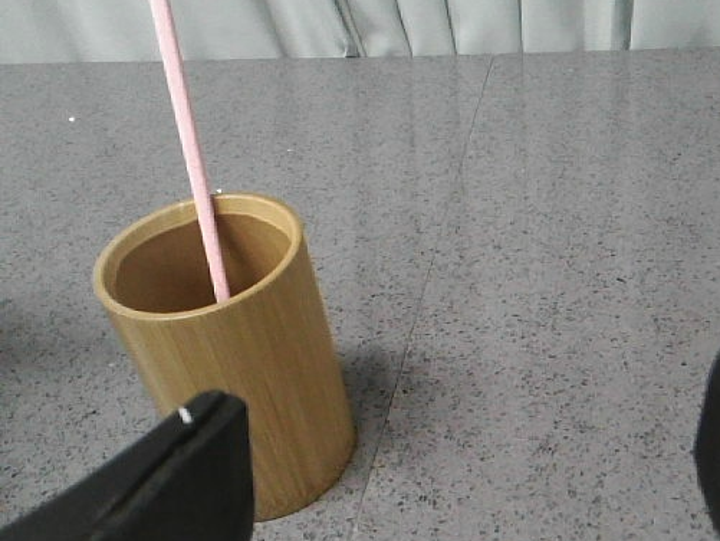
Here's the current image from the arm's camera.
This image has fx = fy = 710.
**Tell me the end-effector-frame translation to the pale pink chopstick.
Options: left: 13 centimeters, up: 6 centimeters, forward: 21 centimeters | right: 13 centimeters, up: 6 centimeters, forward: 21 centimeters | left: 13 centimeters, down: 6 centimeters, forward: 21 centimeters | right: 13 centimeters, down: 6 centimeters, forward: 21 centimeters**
left: 13 centimeters, up: 6 centimeters, forward: 21 centimeters

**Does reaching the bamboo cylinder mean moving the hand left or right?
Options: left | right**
left

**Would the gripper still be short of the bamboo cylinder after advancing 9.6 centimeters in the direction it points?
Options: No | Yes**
Yes

